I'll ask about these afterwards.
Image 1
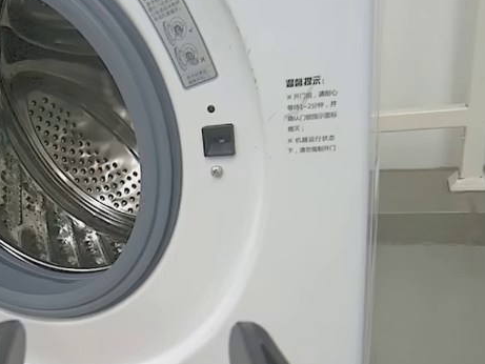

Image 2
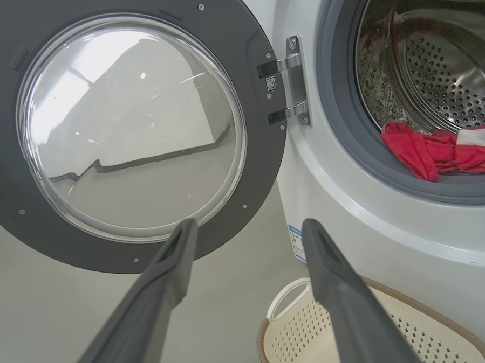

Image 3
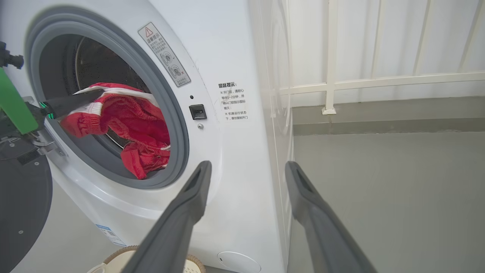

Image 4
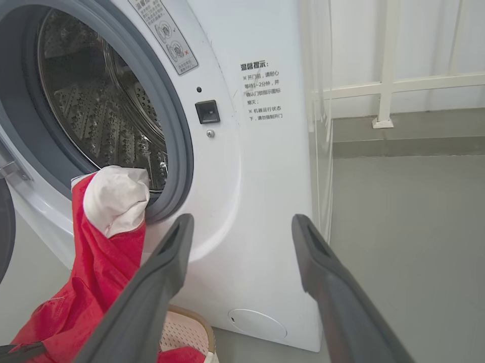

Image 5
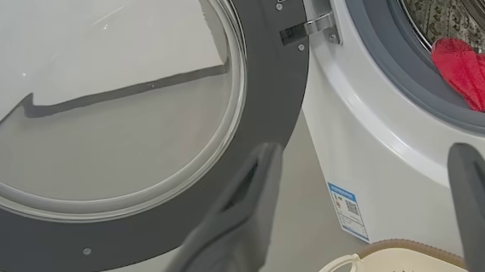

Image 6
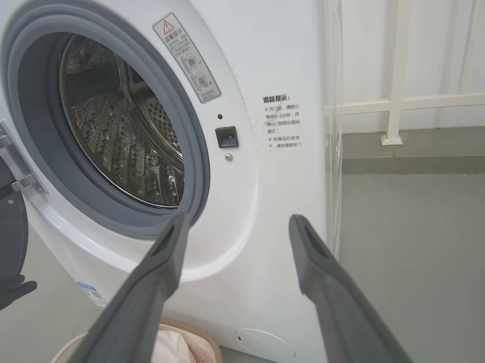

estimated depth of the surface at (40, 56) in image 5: 41.2 centimeters.
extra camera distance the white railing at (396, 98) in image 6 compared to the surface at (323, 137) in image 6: 64.7 centimeters.
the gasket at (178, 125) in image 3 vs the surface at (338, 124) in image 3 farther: The surface at (338, 124) in image 3.
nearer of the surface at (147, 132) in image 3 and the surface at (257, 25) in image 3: The surface at (257, 25) in image 3.
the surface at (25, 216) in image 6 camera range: 42.3 centimeters.
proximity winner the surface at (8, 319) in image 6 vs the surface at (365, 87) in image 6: The surface at (8, 319) in image 6.
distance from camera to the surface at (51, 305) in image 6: 67.1 centimeters.
